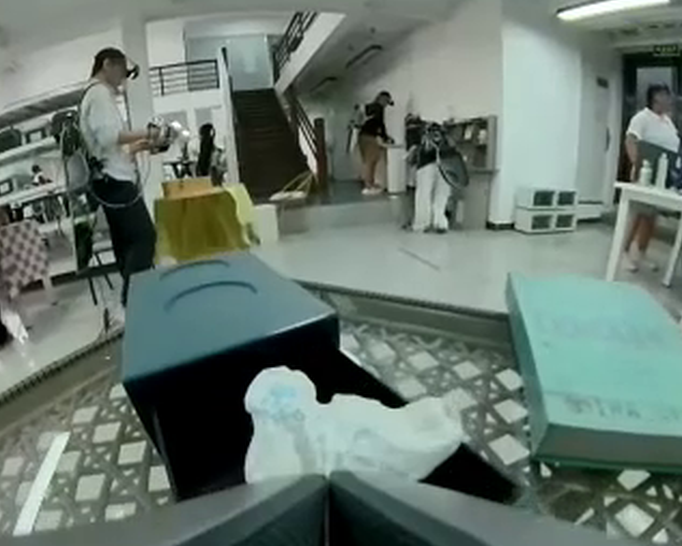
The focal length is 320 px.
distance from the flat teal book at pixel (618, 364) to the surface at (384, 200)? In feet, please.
14.1
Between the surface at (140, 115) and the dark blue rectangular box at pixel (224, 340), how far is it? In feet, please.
12.8
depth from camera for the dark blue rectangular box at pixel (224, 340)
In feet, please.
0.6
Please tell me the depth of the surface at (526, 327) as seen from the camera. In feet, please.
0.9
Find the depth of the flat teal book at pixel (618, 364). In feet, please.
0.7
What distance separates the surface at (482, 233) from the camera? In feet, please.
12.0
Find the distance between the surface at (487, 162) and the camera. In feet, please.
11.9
